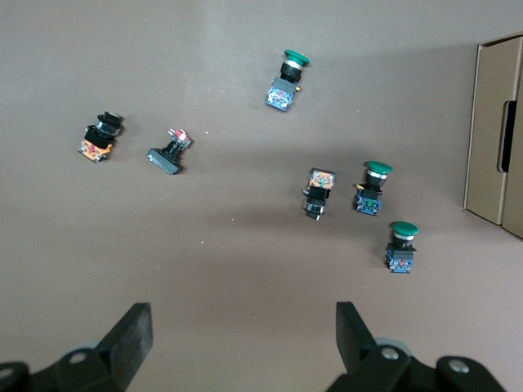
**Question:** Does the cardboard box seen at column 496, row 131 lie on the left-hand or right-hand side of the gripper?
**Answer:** right

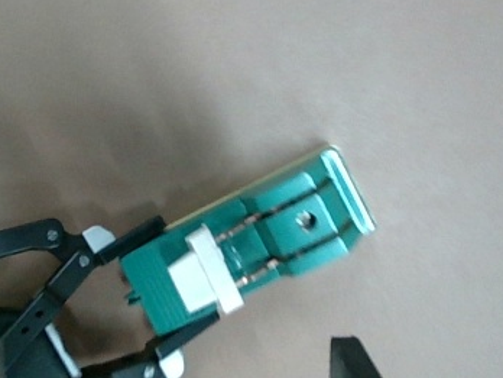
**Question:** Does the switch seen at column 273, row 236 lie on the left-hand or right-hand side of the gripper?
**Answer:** right

